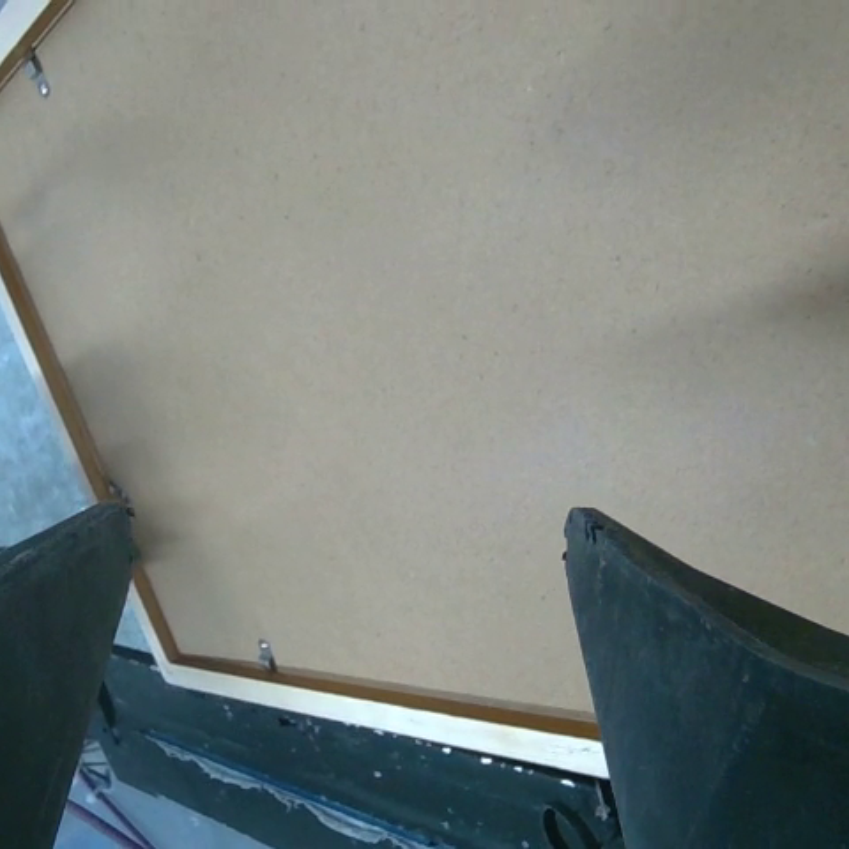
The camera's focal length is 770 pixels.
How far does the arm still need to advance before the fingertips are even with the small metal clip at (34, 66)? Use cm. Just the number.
26.5

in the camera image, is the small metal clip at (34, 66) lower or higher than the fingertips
higher

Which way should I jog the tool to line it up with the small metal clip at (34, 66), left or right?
left

